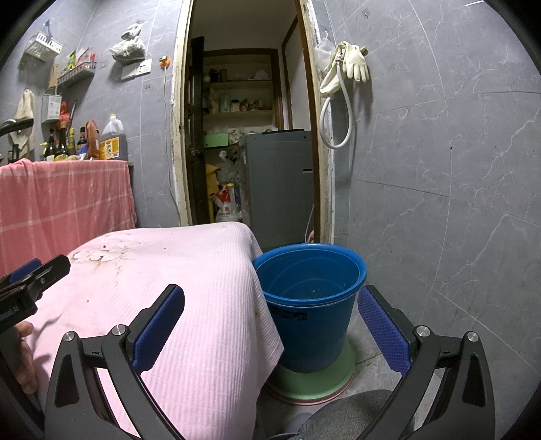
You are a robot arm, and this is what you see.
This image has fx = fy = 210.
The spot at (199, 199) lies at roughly 169.3 cm from the camera.
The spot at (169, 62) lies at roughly 68.9 cm from the camera.
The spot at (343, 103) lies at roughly 87.9 cm from the camera.
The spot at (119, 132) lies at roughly 69.5 cm from the camera.
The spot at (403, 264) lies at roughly 64.7 cm from the camera.
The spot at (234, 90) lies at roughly 189.9 cm from the camera.
